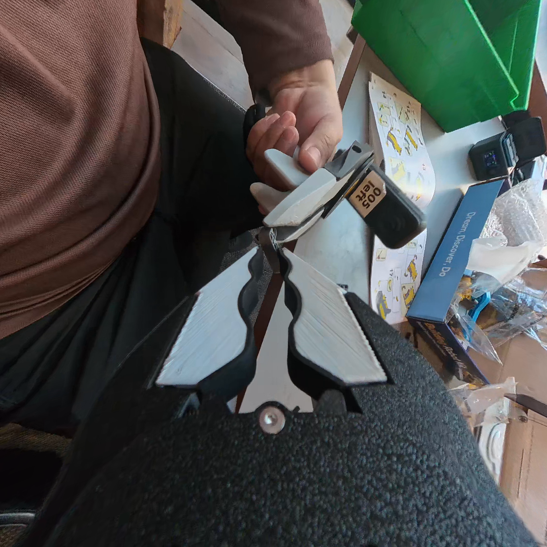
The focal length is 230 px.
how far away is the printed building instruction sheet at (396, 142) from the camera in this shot 33 cm
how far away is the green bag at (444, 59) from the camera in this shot 31 cm
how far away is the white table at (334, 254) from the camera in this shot 30 cm
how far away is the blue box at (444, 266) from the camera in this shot 38 cm
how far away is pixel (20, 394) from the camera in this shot 22 cm
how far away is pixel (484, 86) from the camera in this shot 33 cm
